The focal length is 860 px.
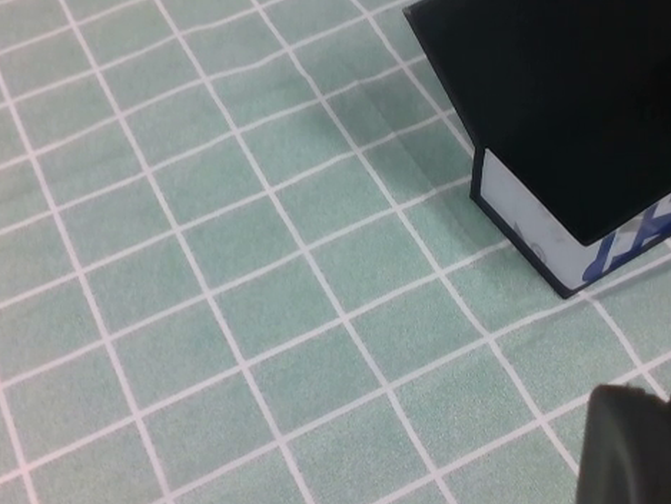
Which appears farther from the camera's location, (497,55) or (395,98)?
(395,98)

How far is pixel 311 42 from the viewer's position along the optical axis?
17.85 inches

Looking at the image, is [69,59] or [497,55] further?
[69,59]

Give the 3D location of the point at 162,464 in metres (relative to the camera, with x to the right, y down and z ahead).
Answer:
(-0.067, 0.082, 0.332)

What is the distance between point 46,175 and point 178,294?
0.331 ft

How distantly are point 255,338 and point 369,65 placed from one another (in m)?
0.16

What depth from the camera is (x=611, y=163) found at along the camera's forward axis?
34.8 centimetres

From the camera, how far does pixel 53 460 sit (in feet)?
1.11

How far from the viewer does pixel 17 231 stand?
402 mm

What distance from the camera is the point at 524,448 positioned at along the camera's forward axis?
1.063 feet

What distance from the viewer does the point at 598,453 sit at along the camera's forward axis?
0.10m

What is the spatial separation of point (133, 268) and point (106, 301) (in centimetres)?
1.9

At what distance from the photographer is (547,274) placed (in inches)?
14.20

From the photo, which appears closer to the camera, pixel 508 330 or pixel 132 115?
pixel 508 330

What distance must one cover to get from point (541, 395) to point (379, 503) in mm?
75

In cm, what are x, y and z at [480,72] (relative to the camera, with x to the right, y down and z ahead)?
(5.9, -7.4, 35.9)

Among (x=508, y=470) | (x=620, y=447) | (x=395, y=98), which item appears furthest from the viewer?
(x=395, y=98)

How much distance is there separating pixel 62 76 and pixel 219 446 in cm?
22.9

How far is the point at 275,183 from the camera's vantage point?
1.326ft

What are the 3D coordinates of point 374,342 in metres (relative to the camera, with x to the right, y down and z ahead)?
(0.016, 0.037, 0.353)

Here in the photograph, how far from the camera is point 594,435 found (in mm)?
109

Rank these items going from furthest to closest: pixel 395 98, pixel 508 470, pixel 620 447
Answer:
pixel 395 98 → pixel 508 470 → pixel 620 447

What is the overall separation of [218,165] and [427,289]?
12.1cm
